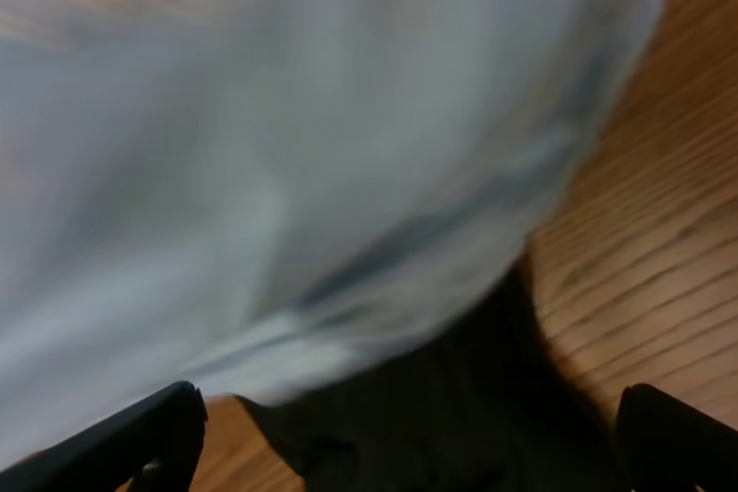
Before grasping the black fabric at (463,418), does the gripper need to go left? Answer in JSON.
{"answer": false}

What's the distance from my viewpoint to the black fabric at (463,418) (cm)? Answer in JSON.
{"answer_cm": 21.8}

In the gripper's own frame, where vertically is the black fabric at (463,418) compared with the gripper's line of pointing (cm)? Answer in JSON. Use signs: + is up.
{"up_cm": -9.8}

